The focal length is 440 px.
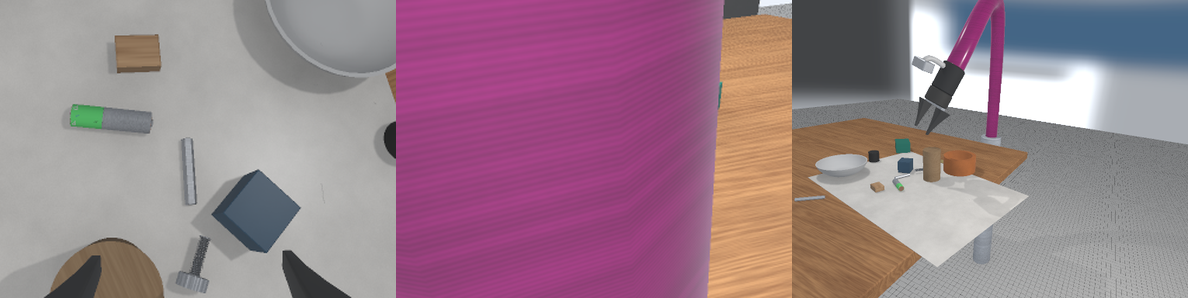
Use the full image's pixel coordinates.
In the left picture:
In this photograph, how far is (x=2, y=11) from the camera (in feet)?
0.96

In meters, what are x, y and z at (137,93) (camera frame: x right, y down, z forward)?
(-0.041, -0.037, 0.299)

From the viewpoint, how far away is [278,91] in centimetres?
31.7

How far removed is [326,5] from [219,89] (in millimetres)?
111

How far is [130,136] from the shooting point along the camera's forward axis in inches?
11.53

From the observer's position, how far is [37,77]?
0.29 meters

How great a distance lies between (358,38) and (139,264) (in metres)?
0.24

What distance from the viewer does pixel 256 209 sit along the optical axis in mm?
264

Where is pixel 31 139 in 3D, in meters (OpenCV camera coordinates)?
(-0.105, -0.006, 0.282)

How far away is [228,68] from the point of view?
1.028ft

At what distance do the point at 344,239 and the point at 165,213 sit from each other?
0.12 meters

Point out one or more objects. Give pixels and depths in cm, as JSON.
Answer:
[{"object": "cube", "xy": [256, 212], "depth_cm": 26.4}, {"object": "bolt", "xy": [195, 270], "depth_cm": 27.3}, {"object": "block", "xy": [137, 53], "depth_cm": 29.0}, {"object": "battery", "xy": [110, 118], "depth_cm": 27.8}]

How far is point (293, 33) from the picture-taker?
32.1cm

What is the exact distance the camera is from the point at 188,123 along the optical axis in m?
0.30
